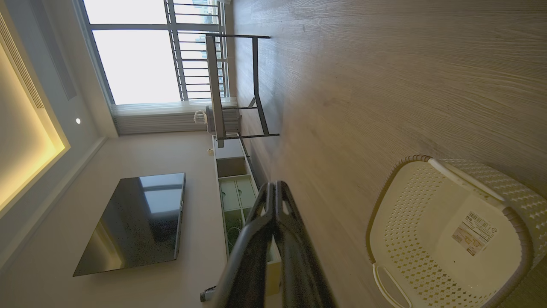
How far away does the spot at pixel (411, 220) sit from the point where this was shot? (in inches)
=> 17.9
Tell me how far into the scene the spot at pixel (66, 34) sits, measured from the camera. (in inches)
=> 102.0
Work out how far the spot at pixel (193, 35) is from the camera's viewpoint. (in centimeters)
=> 323.5
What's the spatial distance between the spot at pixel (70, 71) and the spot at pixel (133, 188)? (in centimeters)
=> 204.6
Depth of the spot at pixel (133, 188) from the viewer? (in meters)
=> 2.223
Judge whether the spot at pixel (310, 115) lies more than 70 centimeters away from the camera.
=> yes
